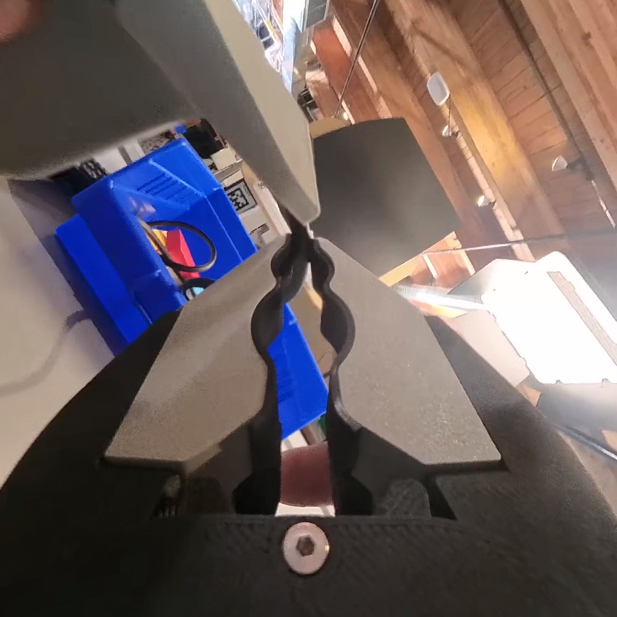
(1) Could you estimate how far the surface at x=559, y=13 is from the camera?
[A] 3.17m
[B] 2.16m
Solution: B
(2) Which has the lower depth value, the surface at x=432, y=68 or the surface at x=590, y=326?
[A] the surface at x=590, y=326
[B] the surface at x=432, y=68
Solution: A
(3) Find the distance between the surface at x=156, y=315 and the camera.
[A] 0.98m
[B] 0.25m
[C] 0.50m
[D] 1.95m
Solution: B
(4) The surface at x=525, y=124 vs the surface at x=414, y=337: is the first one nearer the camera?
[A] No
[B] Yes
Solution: A
